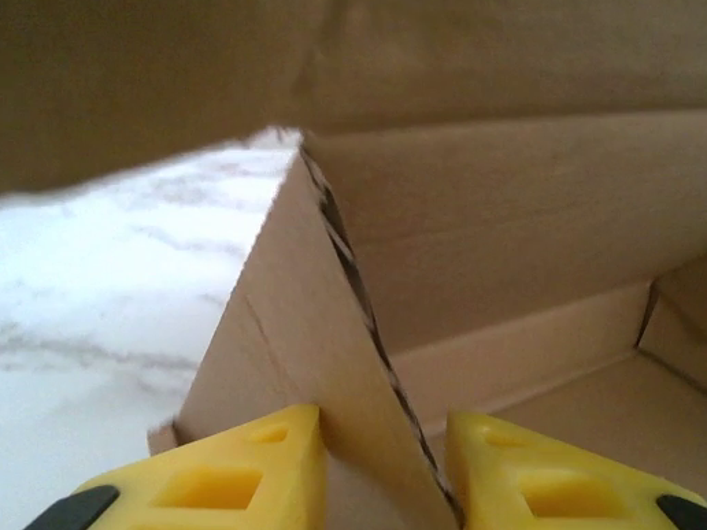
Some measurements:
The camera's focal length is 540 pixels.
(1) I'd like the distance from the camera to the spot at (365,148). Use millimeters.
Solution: 77 millimeters
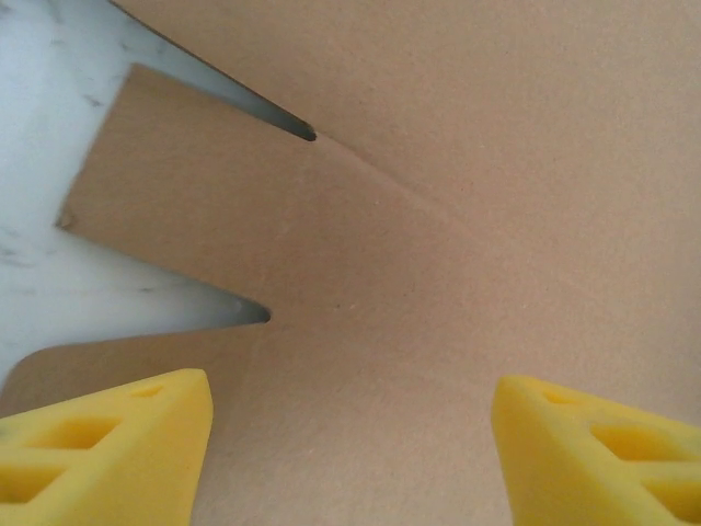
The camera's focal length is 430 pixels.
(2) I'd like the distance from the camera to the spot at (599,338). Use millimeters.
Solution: 197 millimeters
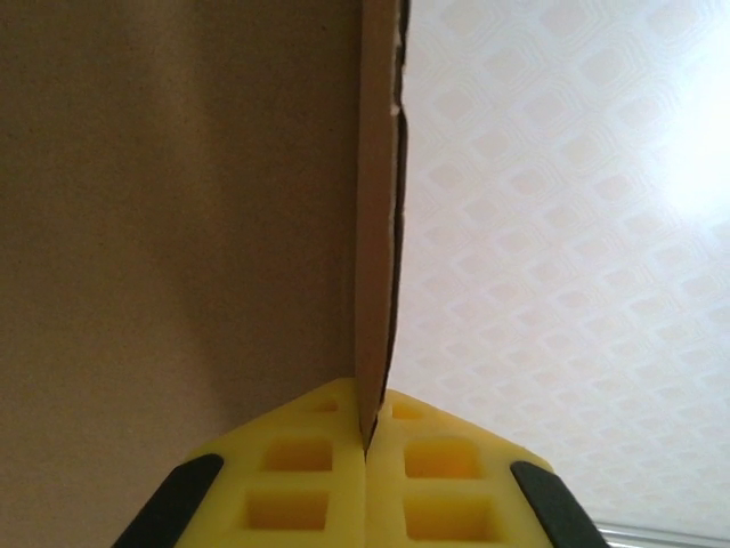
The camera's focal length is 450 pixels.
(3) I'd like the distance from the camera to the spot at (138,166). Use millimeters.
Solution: 102 millimeters
